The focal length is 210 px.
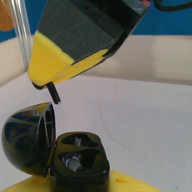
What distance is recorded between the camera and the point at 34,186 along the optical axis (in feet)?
0.23

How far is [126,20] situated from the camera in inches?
5.95

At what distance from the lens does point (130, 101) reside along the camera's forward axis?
1.778 ft

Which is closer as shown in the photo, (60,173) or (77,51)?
(60,173)

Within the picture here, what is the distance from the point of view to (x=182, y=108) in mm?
501

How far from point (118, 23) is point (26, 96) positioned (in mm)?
508

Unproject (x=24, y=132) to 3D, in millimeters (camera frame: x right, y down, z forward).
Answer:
(-22, 11, 61)

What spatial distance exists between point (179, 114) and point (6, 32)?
2.068ft

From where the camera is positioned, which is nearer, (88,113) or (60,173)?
(60,173)

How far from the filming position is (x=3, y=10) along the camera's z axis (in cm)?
70.5

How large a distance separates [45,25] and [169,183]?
0.949 ft

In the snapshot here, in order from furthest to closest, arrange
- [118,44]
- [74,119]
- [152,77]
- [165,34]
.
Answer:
[152,77]
[165,34]
[74,119]
[118,44]

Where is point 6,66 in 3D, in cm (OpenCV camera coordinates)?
(-33.2, -10.8, 73.8)

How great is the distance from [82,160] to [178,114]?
44.6cm

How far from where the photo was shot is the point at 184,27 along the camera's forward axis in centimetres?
60.7

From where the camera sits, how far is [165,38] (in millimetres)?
634

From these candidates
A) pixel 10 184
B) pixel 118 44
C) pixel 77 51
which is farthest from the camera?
pixel 10 184

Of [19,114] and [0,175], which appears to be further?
[0,175]

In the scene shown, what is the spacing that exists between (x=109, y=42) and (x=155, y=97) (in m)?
0.44

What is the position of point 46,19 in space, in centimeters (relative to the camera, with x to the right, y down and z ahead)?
(-3.5, -5.3, 14.2)

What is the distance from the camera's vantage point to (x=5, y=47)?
0.73 m

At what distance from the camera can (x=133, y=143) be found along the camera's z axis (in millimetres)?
396

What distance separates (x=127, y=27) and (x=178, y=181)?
26.2 centimetres
